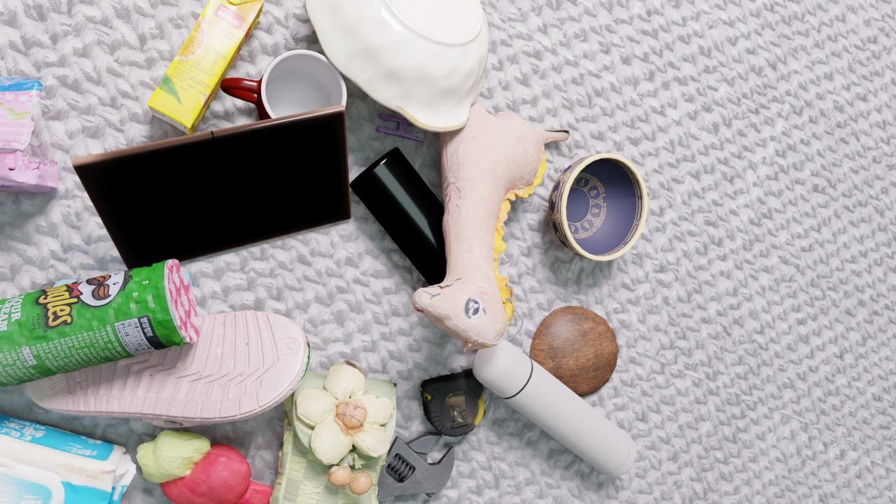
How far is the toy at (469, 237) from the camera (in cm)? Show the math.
Opposite edges: (511, 113), (442, 329)
Real span parallel to the image plane ≈ 21.9 cm
Span in the image = √((511 - 442)² + (329 - 113)²) = 227 px
Focal length ≈ 640 px
Depth = focal length · real span / span in the image = 640 · 21.9 / 227 = 61.7 cm
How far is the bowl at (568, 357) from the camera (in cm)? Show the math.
Opposite edges: (542, 319), (612, 374)
Real span parallel to the image plane ≈ 10.0 cm
Span in the image = √((612 - 542)² + (374 - 319)²) = 89 px
Depth = focal length · real span / span in the image = 640 · 10.0 / 89 = 71.9 cm
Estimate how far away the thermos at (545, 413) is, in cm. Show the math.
Opposite edges: (477, 351), (631, 466)
Real span parallel to the image plane ≈ 20.7 cm
Span in the image = √((631 - 477)² + (466 - 351)²) = 192 px
Depth = focal length · real span / span in the image = 640 · 20.7 / 192 = 69.0 cm
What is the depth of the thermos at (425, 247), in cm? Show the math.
Opposite edges: (350, 183), (512, 316)
Real span parallel to the image plane ≈ 21.3 cm
Span in the image = √((512 - 350)² + (316 - 183)²) = 210 px
Depth = focal length · real span / span in the image = 640 · 21.3 / 210 = 64.9 cm
